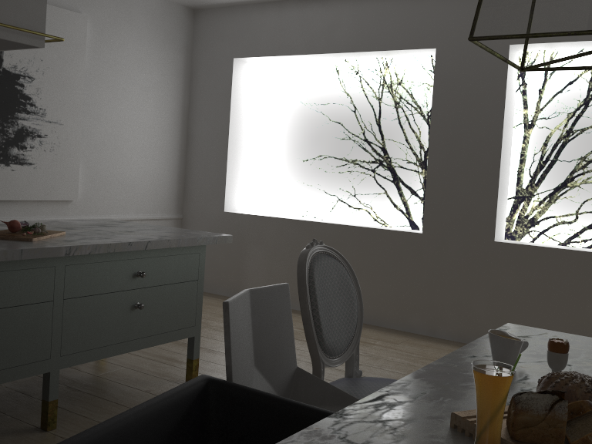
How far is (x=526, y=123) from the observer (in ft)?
15.4

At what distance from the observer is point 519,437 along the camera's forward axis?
1.18 metres

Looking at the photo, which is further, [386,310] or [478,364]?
[386,310]

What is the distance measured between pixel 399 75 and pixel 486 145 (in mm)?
1065

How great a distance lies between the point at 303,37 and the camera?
517 cm

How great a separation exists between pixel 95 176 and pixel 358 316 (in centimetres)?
326

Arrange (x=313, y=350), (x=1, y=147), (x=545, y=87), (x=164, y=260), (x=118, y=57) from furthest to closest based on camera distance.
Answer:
(x=118, y=57) → (x=545, y=87) → (x=1, y=147) → (x=164, y=260) → (x=313, y=350)

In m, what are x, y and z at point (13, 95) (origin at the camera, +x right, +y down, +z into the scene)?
(-1.82, -0.82, 4.35)

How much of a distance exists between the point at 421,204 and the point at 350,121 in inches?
35.2

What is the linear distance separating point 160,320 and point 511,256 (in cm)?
238

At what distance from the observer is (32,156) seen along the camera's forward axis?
4518mm

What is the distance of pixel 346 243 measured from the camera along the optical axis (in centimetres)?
502

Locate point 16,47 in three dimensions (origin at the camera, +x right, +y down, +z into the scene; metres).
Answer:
(-1.17, -0.73, 2.81)

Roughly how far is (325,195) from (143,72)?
1.75 m

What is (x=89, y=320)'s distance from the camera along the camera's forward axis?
2.72 metres

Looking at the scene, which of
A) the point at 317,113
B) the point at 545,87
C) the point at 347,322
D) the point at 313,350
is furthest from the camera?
the point at 317,113

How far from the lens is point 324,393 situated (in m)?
1.86

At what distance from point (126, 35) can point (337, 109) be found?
1.74 metres

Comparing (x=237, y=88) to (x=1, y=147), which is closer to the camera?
(x=1, y=147)

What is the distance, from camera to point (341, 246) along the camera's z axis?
504cm

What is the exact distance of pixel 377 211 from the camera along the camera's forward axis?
210 inches

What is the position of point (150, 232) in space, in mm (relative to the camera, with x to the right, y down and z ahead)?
(-678, 48, 3178)

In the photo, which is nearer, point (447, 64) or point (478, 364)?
point (478, 364)
